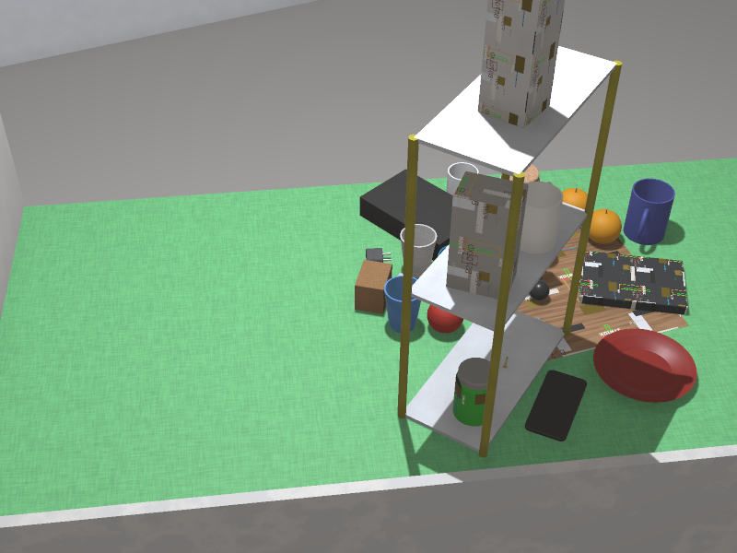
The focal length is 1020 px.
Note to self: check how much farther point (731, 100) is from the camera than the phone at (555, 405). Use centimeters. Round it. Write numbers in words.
Two hundred twenty-one centimetres

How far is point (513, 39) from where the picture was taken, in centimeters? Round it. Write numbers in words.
One hundred thirty-three centimetres

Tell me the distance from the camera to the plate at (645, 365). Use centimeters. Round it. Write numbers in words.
One hundred eighty-five centimetres

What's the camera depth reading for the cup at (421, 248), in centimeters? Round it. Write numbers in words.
One hundred ninety-six centimetres

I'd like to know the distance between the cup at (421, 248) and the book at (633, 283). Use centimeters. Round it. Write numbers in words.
Forty-two centimetres

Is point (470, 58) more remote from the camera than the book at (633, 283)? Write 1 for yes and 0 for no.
1

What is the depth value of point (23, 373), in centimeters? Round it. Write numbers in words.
One hundred eighty-three centimetres

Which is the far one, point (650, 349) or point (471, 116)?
Point (650, 349)

